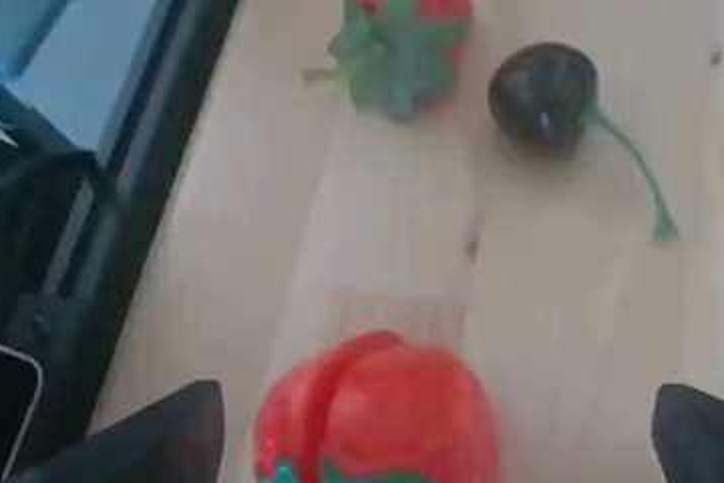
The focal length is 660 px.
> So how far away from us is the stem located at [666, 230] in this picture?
143 mm.
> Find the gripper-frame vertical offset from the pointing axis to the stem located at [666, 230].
Up by 22 mm.
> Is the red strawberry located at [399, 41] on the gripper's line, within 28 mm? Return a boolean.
False
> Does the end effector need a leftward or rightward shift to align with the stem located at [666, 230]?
Right.
